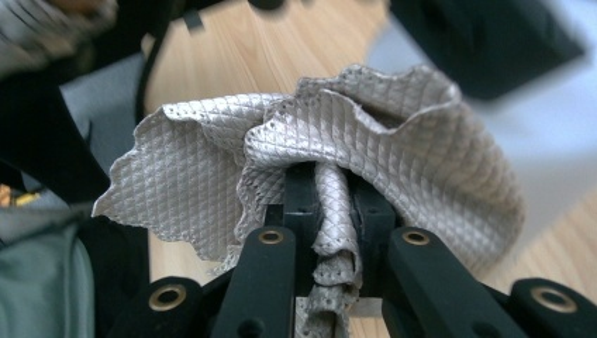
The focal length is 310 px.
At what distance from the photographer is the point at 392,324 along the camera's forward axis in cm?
6.7

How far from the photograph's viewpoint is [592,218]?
0.556 ft

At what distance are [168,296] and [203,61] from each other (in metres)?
0.33

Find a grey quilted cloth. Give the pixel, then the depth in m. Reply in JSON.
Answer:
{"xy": [394, 133], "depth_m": 0.076}

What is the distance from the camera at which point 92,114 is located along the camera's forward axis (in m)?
1.47

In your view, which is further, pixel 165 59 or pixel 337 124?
pixel 165 59

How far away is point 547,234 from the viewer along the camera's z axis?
17.0 cm

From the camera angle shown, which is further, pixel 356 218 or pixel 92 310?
pixel 92 310

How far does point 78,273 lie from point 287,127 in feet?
0.85

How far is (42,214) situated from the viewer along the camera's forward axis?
1.033ft

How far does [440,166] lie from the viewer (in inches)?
3.06

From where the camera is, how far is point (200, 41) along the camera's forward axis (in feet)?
1.22

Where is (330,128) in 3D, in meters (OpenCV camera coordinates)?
(0.009, -0.011, 0.084)

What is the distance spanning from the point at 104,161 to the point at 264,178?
1.42 metres

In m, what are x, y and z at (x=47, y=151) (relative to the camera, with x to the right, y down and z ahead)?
(-0.274, -0.019, 0.332)

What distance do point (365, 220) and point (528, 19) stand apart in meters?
0.05

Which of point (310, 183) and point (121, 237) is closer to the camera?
point (310, 183)

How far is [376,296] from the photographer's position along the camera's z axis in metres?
0.08
